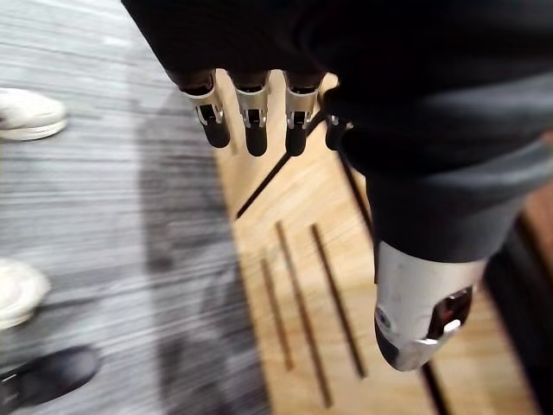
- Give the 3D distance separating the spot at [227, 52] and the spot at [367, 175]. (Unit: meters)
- 0.058 m
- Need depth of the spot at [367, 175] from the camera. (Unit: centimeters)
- 7.2 cm
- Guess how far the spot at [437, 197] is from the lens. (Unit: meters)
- 0.060 m
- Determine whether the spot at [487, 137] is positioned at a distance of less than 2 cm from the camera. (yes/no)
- no
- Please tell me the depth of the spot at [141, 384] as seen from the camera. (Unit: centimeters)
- 50.1 cm
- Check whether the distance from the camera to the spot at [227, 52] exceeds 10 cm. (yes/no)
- no
